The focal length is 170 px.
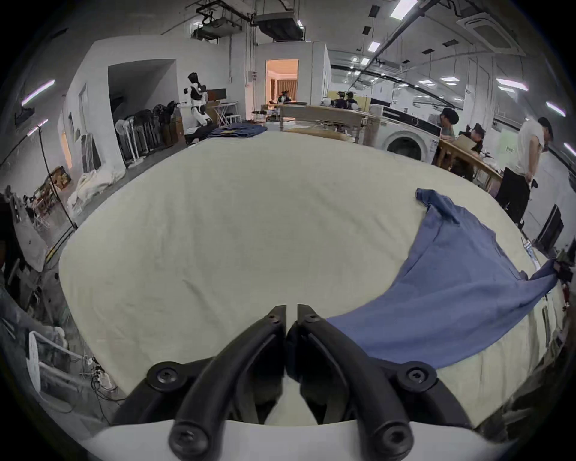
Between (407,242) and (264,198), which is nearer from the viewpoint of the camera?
(407,242)

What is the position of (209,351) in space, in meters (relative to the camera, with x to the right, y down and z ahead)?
(-0.080, 0.121, 0.133)

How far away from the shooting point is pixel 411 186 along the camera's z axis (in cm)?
44.3

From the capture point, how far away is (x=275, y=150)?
1.889 feet

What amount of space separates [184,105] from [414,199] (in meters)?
3.81

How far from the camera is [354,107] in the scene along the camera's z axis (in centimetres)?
207.2

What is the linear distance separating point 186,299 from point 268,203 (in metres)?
0.22

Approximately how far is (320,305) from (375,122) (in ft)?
5.05

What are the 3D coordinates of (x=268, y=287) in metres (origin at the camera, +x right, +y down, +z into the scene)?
(-0.023, 0.066, 0.193)

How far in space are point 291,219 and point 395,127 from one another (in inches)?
54.68

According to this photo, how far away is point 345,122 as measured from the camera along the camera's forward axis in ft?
4.16

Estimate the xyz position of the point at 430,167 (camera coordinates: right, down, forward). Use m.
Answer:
(0.817, -0.364, 0.713)

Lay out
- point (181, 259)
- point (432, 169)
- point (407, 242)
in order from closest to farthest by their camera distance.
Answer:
1. point (181, 259)
2. point (407, 242)
3. point (432, 169)

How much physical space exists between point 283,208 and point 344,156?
42.5 centimetres

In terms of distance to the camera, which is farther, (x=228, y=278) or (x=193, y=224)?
(x=193, y=224)

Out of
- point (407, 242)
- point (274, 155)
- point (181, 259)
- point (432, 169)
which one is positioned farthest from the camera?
point (432, 169)

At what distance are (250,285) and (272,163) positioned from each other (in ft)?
1.26

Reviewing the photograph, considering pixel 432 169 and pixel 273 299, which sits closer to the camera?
pixel 273 299

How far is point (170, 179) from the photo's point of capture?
39.2cm

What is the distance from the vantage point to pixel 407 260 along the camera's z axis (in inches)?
8.87

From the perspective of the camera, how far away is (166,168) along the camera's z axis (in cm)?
46.1

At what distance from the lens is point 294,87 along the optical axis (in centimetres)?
461.4

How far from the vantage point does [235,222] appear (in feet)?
0.89
